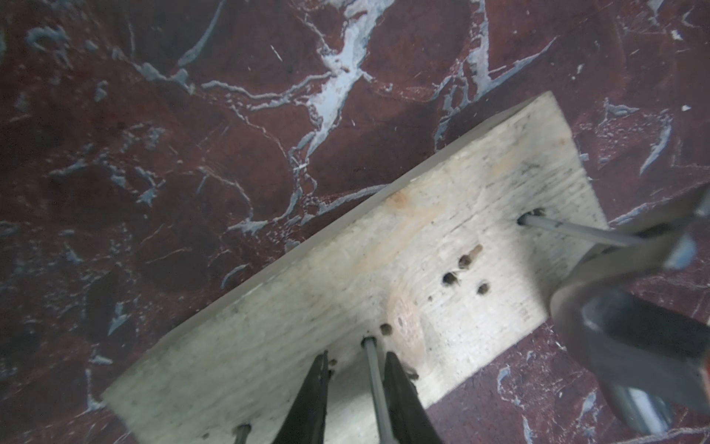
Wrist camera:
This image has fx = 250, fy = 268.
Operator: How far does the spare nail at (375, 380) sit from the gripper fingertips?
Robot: 12mm
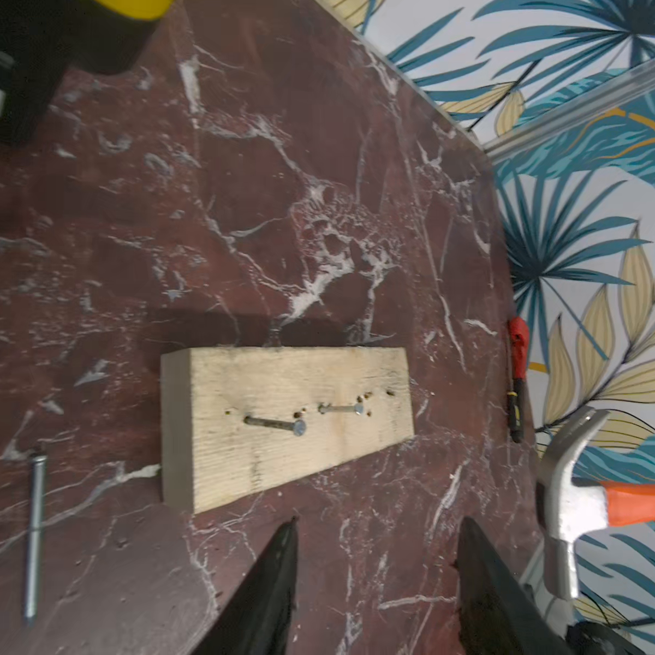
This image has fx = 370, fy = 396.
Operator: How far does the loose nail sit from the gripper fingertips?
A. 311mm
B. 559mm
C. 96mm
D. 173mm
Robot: D.
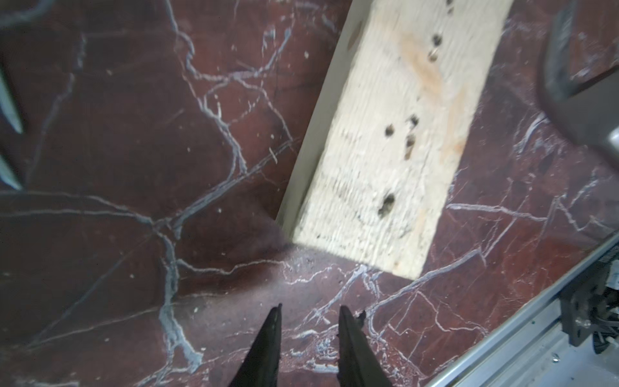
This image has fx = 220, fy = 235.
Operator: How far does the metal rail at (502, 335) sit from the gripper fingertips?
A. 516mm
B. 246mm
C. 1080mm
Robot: B.
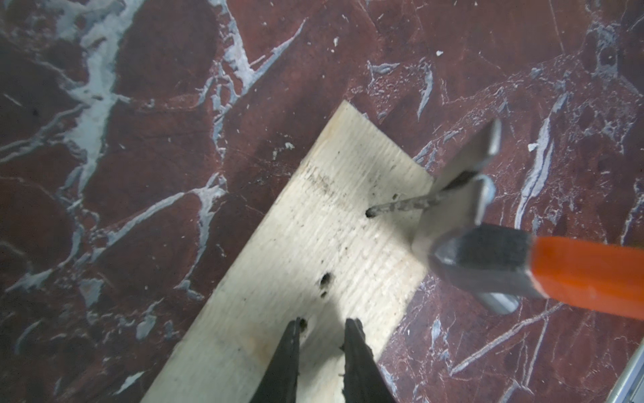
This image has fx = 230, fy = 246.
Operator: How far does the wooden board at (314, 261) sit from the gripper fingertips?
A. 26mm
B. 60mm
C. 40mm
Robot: A.
